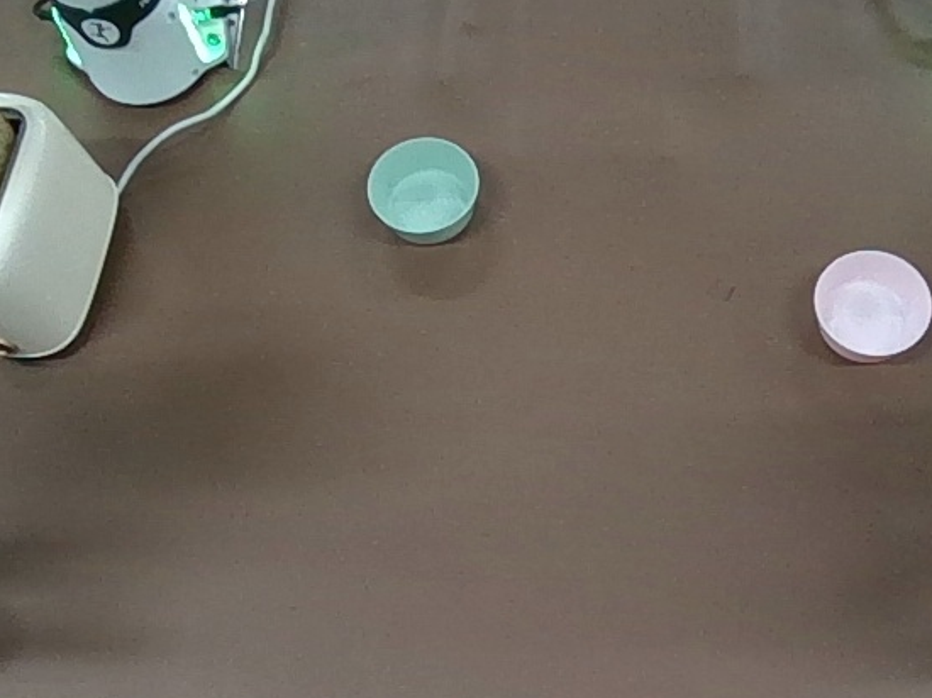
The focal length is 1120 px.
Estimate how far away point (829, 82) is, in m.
1.296
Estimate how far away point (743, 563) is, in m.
1.096
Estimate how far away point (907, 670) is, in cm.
105.5
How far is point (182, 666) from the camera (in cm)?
107.2
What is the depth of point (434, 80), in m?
1.297
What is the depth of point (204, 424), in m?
1.163
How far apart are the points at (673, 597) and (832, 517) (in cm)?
17.9
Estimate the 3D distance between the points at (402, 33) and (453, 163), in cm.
22.1
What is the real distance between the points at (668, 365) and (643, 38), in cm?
41.5
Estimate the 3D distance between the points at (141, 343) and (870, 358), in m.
0.773
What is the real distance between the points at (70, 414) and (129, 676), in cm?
29.4
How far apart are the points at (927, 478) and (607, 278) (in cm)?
39.5
